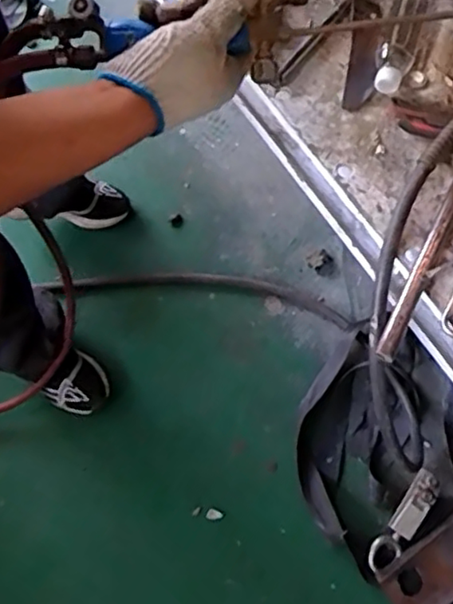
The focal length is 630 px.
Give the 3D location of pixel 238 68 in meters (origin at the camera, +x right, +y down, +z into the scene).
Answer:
(0.010, -0.195, 0.520)

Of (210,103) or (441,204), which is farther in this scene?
(441,204)

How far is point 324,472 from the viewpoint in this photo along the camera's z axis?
1.195m

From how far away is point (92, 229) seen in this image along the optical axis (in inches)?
53.99

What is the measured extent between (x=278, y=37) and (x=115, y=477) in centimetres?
95.8

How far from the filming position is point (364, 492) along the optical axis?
1.186 meters

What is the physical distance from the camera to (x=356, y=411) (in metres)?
1.234

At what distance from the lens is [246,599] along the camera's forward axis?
3.818 feet

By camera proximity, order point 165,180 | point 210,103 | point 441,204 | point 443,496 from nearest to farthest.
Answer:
point 210,103 → point 441,204 → point 443,496 → point 165,180

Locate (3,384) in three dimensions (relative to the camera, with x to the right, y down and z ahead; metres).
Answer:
(-0.435, 0.160, 1.263)

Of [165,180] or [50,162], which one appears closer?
[50,162]

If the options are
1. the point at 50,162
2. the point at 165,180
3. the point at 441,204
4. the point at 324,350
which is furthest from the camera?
the point at 165,180

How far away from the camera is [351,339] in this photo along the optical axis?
1282 mm

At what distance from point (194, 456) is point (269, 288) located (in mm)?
372

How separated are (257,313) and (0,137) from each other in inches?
35.89

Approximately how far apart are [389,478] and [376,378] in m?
0.449

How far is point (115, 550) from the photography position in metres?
1.347

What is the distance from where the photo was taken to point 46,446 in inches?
49.11

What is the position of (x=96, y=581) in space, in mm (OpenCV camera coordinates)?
(-274, 590, 1368)

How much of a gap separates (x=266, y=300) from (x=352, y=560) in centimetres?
52.6

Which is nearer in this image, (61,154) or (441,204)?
(61,154)

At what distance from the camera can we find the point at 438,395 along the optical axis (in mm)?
1235

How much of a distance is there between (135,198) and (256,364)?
1.509 ft
